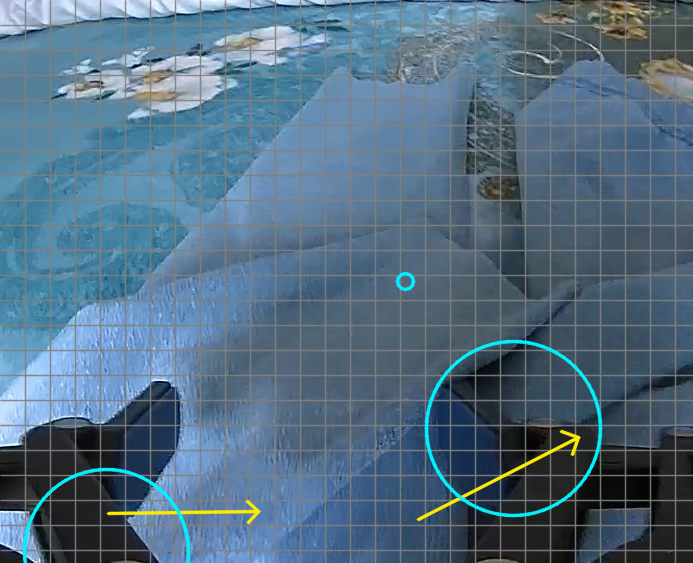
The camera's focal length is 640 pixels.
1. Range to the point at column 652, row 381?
15.1 cm.
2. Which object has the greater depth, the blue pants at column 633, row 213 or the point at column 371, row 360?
The blue pants at column 633, row 213.
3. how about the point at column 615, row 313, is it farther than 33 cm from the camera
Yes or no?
No.
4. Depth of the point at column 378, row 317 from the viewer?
18.9 cm.
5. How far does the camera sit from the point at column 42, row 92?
48.0 cm.
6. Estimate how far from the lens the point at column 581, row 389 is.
15.4 cm.
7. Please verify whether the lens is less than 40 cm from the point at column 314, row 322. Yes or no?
Yes.
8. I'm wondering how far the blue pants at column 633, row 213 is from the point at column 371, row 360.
14.0 cm.
